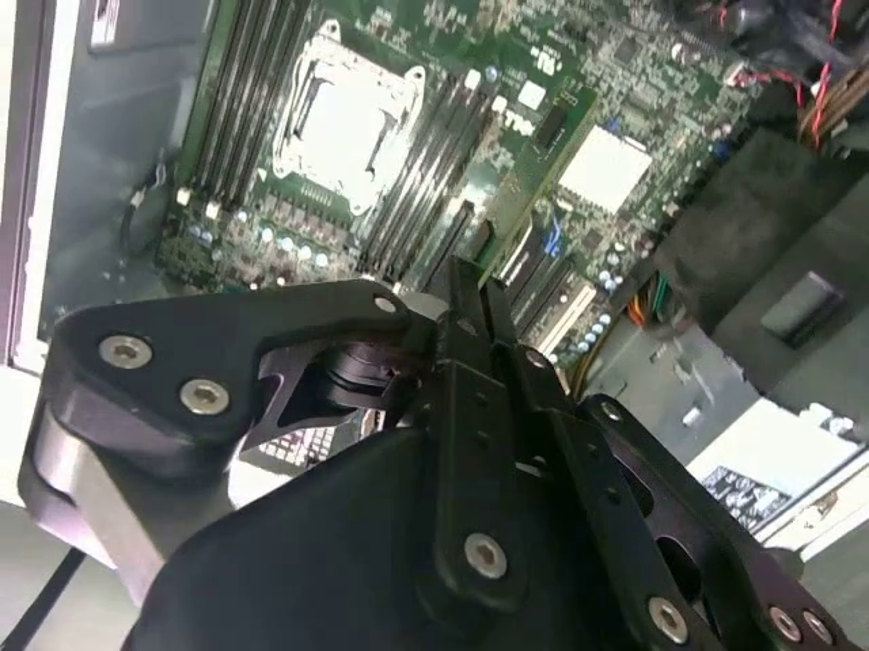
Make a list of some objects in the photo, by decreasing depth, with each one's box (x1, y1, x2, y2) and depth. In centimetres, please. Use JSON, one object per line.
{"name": "black memory slot", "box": [516, 256, 572, 338], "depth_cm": 38.9}
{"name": "black memory slot", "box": [364, 77, 459, 267], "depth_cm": 37.6}
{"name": "black memory slot", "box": [420, 201, 475, 293], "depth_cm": 37.4}
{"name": "green expansion card", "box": [158, 0, 752, 365], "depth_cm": 37.1}
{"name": "black memory slot", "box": [395, 96, 492, 279], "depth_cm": 36.5}
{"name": "black memory slot", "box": [377, 95, 479, 278], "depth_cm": 33.6}
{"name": "black memory slot", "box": [213, 0, 280, 199], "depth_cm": 33.5}
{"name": "black memory slot", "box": [197, 3, 262, 190], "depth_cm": 33.4}
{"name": "black memory slot", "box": [228, 0, 310, 205], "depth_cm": 31.5}
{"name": "black memory slot", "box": [193, 3, 253, 183], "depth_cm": 31.5}
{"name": "black plastic cover", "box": [654, 130, 864, 334], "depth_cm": 27.2}

